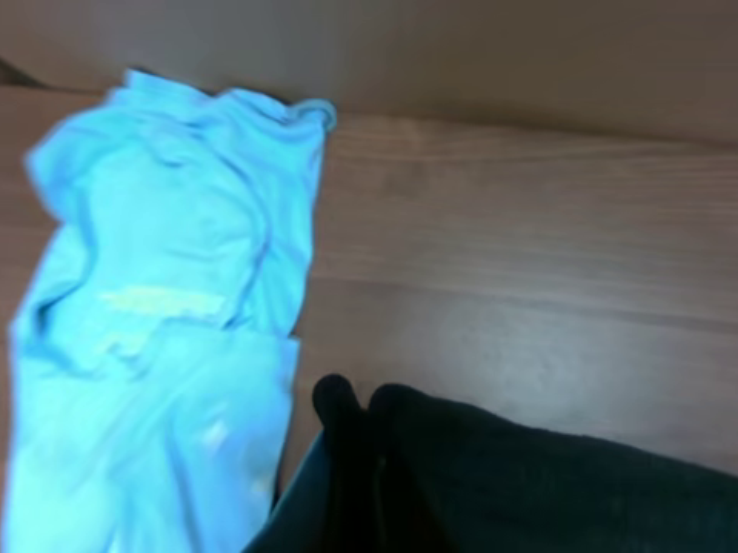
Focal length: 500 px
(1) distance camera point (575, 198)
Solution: Approximately 45.5cm.
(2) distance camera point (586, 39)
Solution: Approximately 33.3cm.
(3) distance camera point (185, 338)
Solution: Approximately 41.3cm.
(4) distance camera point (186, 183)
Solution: Approximately 46.1cm.
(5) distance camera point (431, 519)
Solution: Approximately 6.2cm.
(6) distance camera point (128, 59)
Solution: Approximately 44.9cm.
